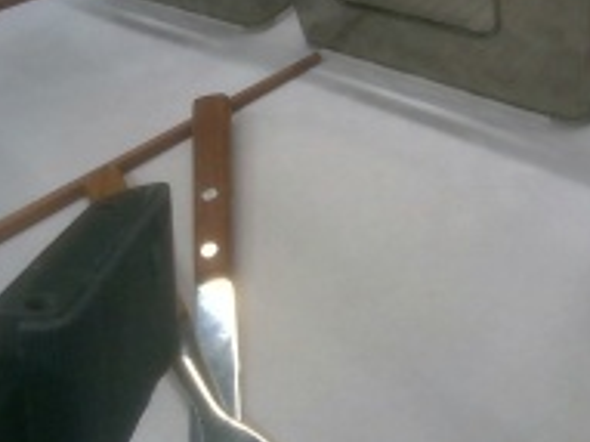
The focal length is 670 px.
Let me know the depth of the spot at pixel (489, 66). Give it in inches. Digits only.
9.8
Find the distance between the spot at pixel (588, 196) and the camera. Give it in inches. Digits only.
8.6
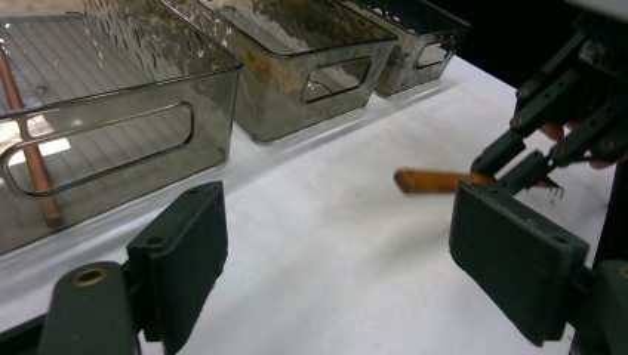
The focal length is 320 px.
Let me know the depth of the spot at pixel (610, 175). Give it in inches. Digits only.
15.2
Find the distance between the spot at pixel (582, 93) and the camera. Give it in inches. Digits only.
8.2
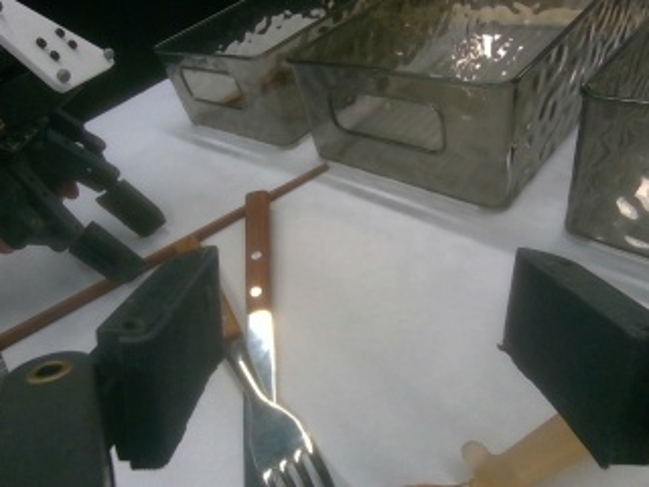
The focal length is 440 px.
Let me know the depth of the spot at pixel (145, 406). Give it in inches. Digits only.
2.6
Find the distance between the spot at pixel (260, 191) and the camera. Give it in inches. Digits only.
11.6
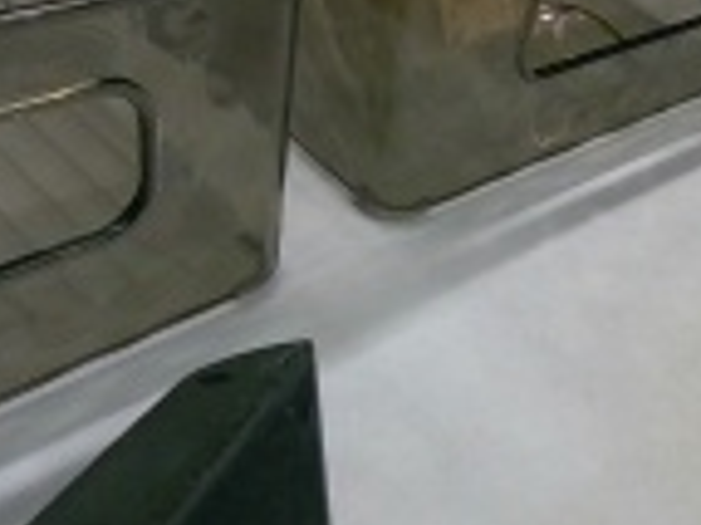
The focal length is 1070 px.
Let me know the depth of the spot at pixel (208, 247). Give it in inches. Digits only.
8.6
Find the distance between the spot at pixel (159, 130) and the camera. Give it in inches. Digits only.
7.5
